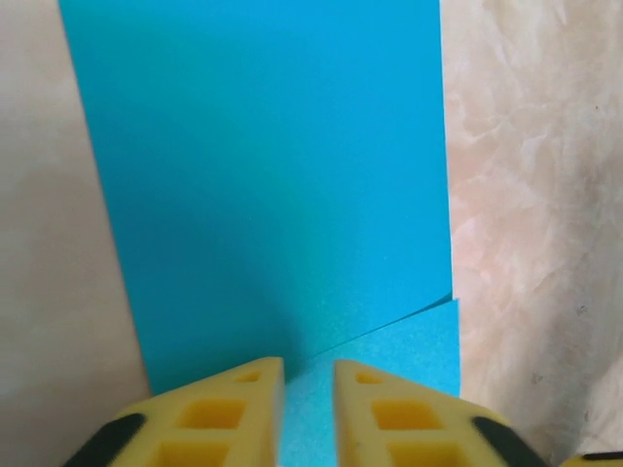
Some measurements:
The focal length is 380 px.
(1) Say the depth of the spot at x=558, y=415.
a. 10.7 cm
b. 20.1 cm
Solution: b
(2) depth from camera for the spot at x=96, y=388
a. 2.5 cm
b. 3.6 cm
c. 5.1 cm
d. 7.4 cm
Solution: d
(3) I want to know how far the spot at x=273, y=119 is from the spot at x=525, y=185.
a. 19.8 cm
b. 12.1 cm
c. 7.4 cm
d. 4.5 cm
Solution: b
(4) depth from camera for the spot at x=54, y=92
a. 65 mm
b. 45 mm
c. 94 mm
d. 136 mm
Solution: a
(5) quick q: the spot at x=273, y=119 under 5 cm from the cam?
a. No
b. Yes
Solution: a
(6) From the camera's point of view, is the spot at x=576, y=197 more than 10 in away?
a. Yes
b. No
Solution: b
